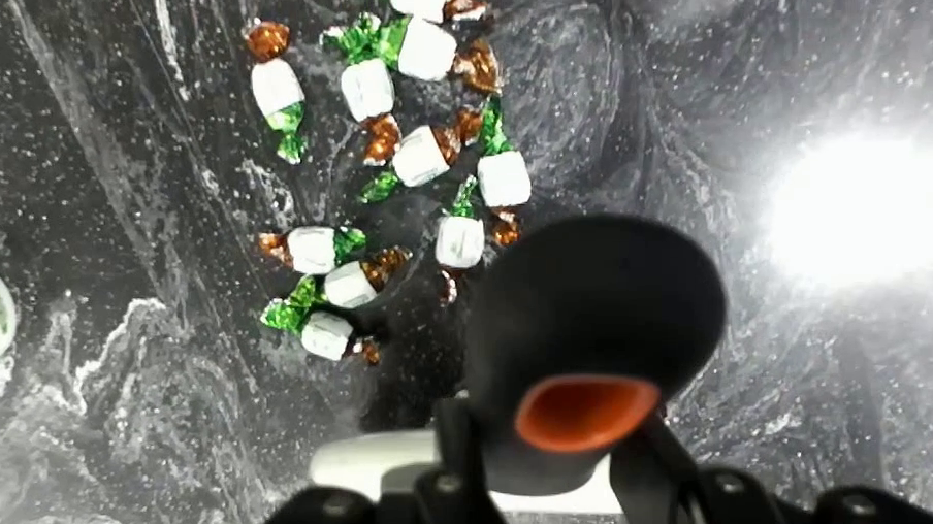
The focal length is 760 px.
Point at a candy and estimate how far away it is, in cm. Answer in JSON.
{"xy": [312, 248], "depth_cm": 34.9}
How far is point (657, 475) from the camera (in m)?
0.138
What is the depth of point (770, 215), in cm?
31.6
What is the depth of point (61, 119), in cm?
36.8
